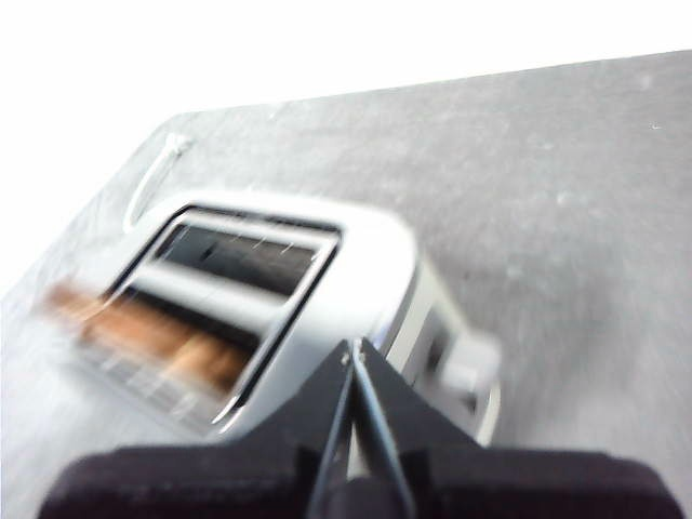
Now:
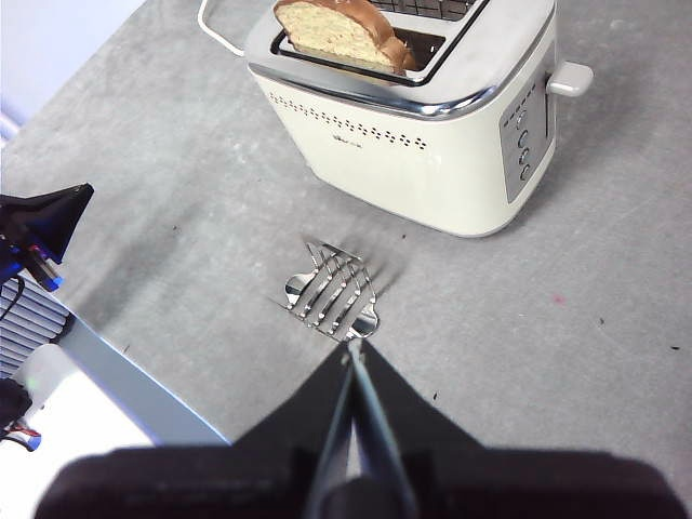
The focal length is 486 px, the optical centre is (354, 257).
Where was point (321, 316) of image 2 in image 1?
out of view
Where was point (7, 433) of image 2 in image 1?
out of view
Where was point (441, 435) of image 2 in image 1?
on the gripper
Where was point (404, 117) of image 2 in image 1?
hidden
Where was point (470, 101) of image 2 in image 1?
hidden
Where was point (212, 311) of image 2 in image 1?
out of view
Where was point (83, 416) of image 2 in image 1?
out of view
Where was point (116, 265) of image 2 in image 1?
out of view
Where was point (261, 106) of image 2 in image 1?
hidden
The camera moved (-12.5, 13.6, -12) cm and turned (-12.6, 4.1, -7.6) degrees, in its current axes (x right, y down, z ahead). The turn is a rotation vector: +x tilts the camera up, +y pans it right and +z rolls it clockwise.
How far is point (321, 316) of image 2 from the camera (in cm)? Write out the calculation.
Match in image 1: out of view, so can't triangulate
Depth by eye ≈ 48.3 cm
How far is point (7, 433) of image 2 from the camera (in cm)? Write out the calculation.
Match in image 1: out of view, so can't triangulate
Depth by eye ≈ 56.0 cm
